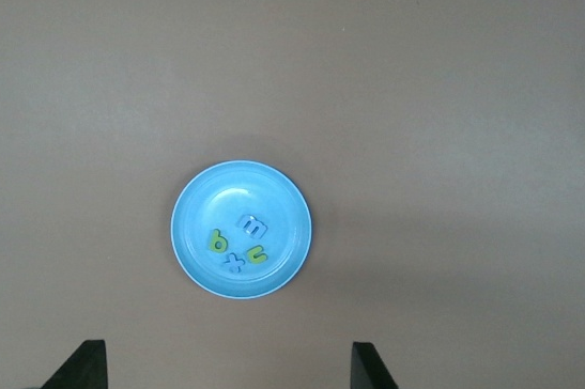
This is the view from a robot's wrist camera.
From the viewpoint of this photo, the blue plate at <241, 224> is sixty-one centimetres away.
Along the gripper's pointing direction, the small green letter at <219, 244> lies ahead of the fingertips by forty-five centimetres.
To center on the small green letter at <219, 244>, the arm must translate left.
